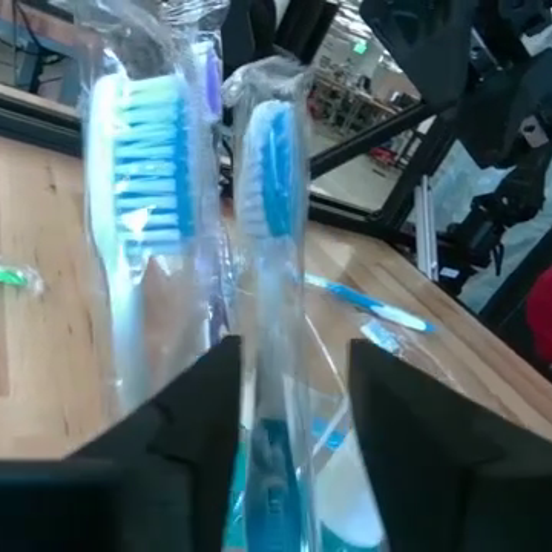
Robot, how far are your fingertips from the wrapped blue toothbrush at (269, 232)? 1.3 inches
